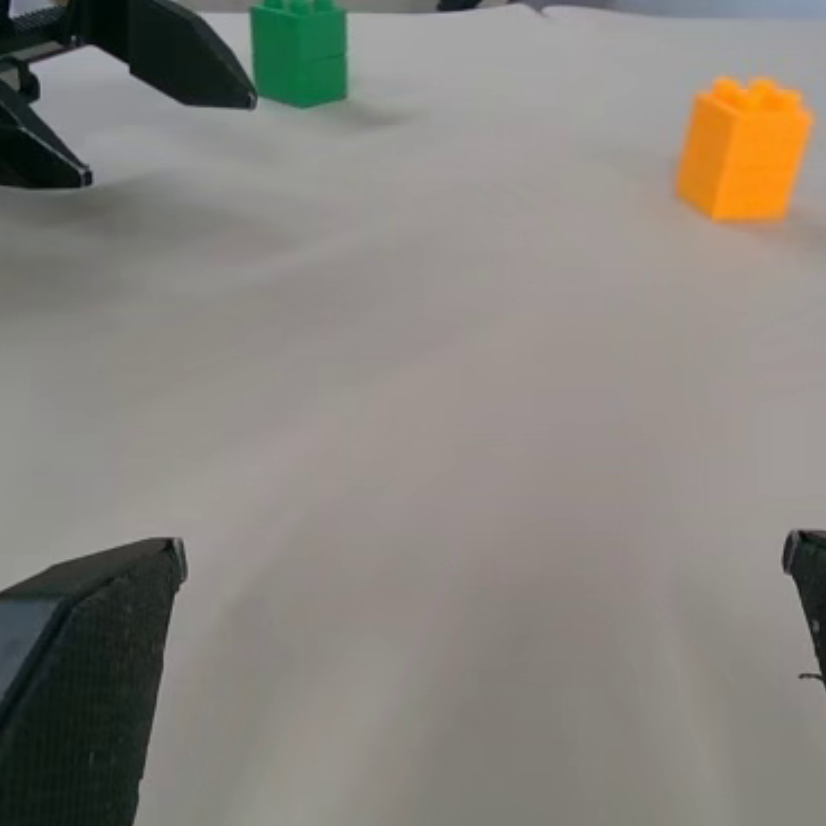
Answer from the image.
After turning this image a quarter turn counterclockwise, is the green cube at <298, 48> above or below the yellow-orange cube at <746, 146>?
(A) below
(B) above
(A)
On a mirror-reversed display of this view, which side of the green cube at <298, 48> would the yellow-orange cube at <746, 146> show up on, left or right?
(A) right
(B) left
(B)
